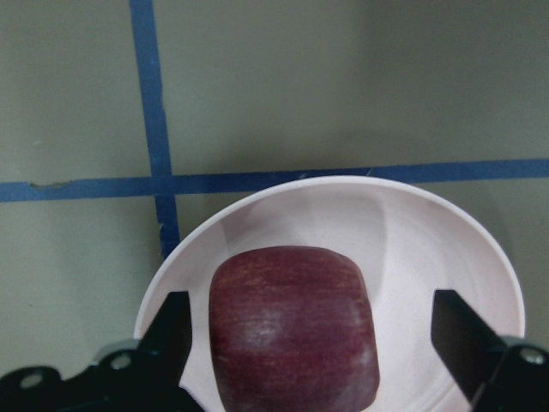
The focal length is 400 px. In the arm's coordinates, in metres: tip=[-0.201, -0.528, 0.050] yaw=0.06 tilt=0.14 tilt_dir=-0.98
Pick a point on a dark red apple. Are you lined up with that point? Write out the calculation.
Dark red apple: pixel (292, 338)
Spot straight below the gripper: (310, 301)
Gap right in the image: about -0.009 m
Gap up in the image: about -0.001 m
Image right, in the arm's axes = (cos(yaw), sin(yaw)) = (cos(0.06), sin(0.06)) = (0.998, 0.060)
Image up, in the arm's axes = (-sin(yaw), cos(yaw)) = (-0.060, 0.998)
Move = gap right * image right + gap up * image up = -0.009 * (0.998, 0.060) + (-0.001) * (-0.060, 0.998) = (-0.009, -0.002) m
Target = tip + move = (-0.201, -0.528) + (-0.009, -0.002) = (-0.210, -0.530) m
Length of the move = sqrt((-0.009)^2 + (-0.002)^2) = 0.009 m
Lined up (within 0.02 m)? 0.009 < 0.02, so yes
